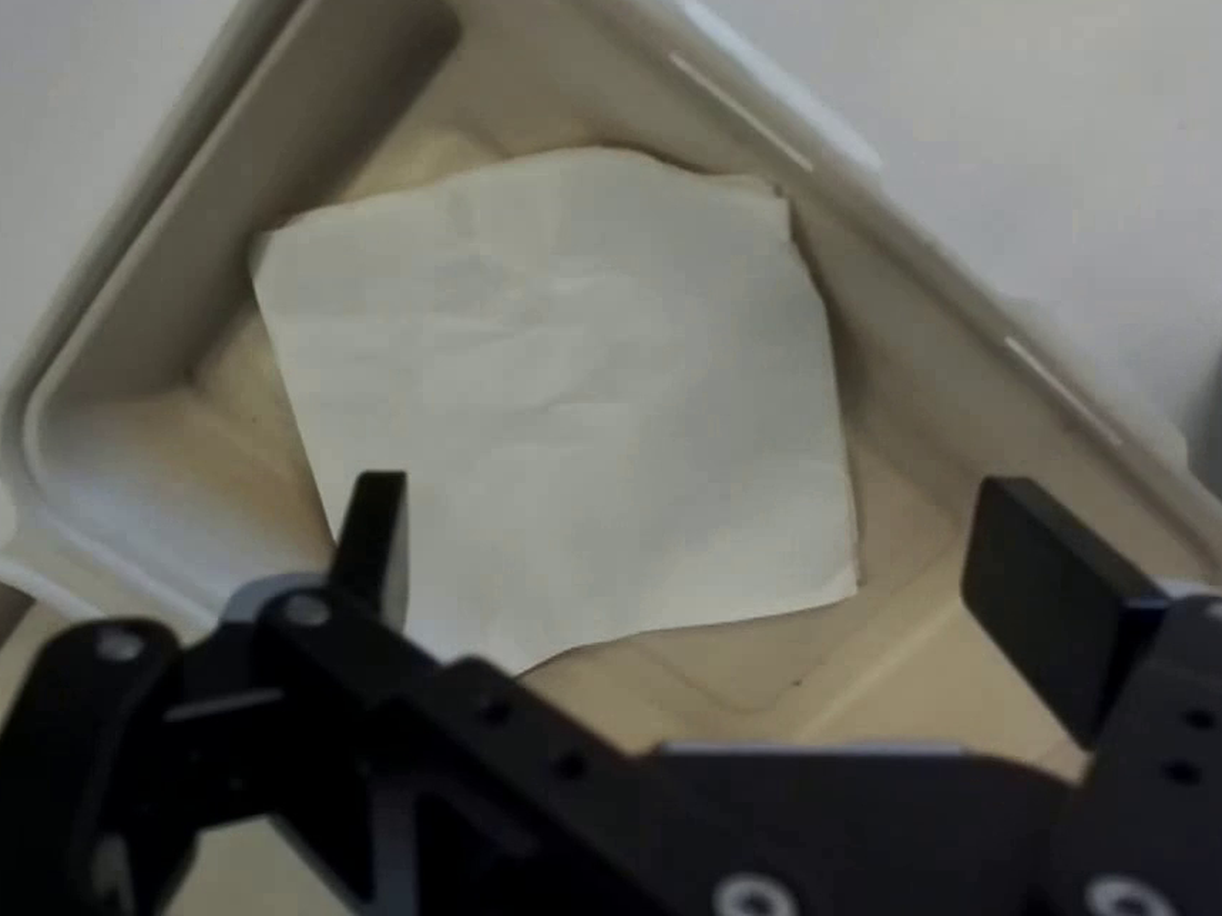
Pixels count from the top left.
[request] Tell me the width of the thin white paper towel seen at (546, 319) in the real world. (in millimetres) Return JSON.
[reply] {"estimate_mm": 122}
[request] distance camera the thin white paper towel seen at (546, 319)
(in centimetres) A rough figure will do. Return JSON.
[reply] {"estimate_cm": 23}
